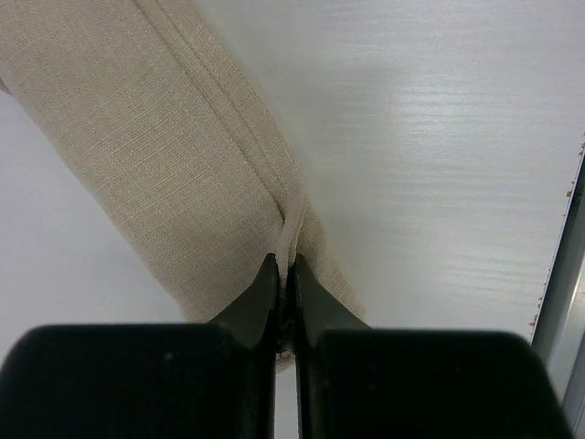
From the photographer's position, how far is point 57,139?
151mm

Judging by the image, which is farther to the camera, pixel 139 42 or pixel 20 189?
pixel 20 189

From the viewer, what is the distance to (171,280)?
6.42 inches

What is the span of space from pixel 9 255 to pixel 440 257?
23.0 cm

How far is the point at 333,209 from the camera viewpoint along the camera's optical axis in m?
0.163

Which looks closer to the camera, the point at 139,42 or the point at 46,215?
the point at 139,42

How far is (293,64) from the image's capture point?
14.8 cm

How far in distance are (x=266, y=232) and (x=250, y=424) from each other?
10.1 centimetres

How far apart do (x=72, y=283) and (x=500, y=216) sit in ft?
0.721

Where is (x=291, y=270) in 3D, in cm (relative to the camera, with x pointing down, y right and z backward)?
(1.8, -0.1, -13.6)

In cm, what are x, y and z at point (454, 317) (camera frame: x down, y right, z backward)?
(4.5, 7.6, -16.7)

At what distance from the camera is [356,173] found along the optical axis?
15.6cm

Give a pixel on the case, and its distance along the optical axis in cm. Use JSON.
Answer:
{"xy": [183, 165], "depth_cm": 15.2}

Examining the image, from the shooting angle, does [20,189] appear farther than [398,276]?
Yes

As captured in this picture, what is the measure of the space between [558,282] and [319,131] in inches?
4.87

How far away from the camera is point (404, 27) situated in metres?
0.138

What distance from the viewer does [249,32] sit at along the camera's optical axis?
0.148 meters

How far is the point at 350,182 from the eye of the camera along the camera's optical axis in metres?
0.158
